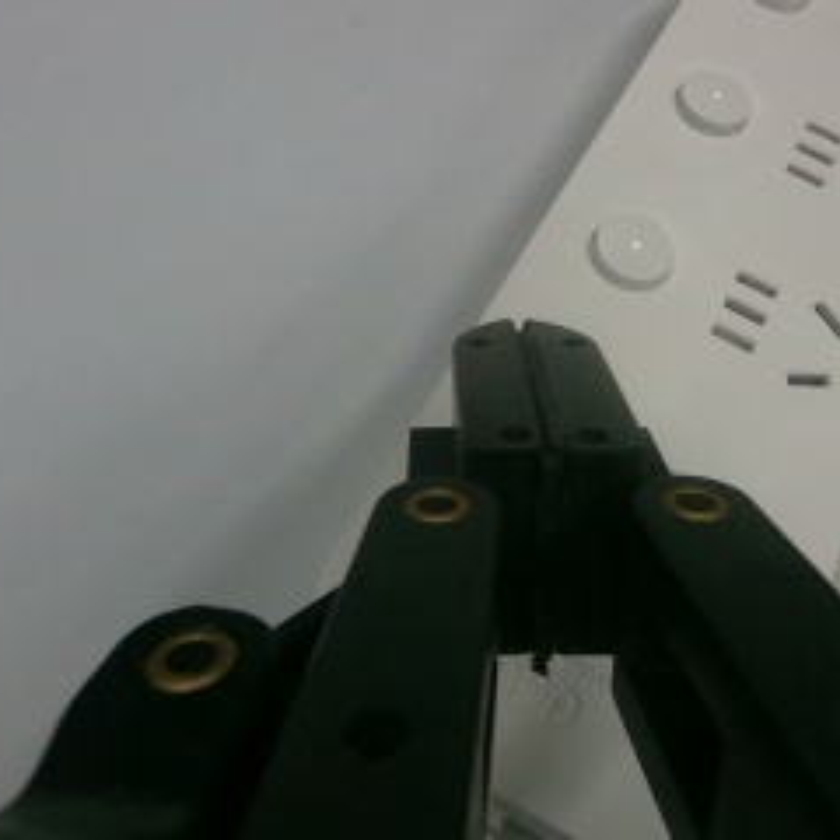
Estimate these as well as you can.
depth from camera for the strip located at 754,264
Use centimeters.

The camera is 13.6 cm from the strip located at 754,264.

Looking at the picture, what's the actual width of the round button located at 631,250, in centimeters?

My estimate is 1.4 cm.

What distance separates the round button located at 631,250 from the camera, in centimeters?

13.3 cm, roughly.

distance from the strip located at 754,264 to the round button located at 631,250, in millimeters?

They're about 23 mm apart.

